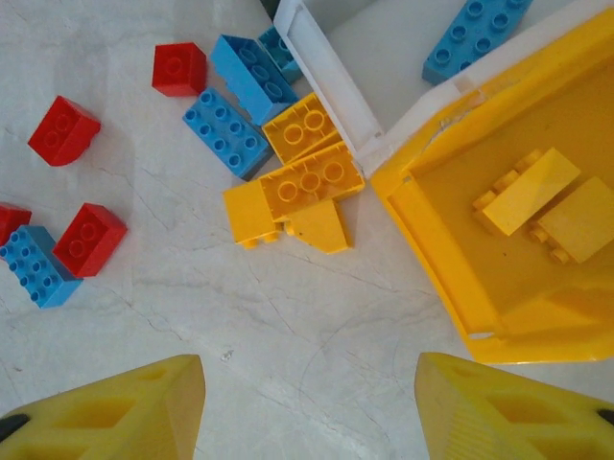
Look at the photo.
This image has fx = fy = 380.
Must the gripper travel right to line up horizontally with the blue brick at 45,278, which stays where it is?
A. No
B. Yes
A.
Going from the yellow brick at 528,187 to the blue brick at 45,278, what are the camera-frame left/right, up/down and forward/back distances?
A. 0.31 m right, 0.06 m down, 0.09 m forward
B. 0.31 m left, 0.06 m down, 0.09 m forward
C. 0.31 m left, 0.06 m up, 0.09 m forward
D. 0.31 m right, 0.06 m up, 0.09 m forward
B.
